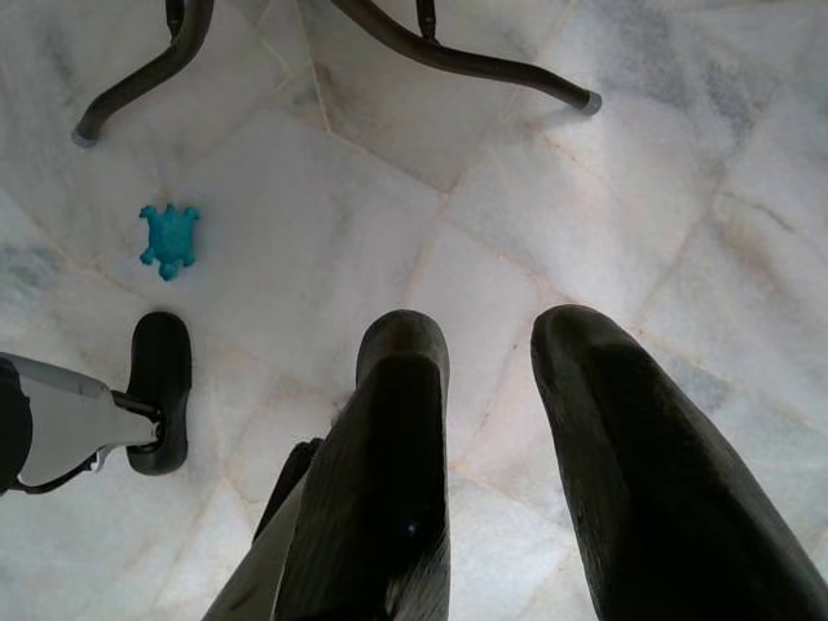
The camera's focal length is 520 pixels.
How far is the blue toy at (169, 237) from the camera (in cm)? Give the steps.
Physical size ~ 9.2 cm
Opposite edges: (169, 203), (171, 280)
Apparent size = sqrt((171 - 169)**2 + (280 - 203)**2) = 77 px
Depth = focal length * physical size / apparent size = 520 * 9.2 / 77 = 62.1 cm
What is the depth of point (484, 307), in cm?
64.0
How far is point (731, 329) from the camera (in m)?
0.639
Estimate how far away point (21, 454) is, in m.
0.348
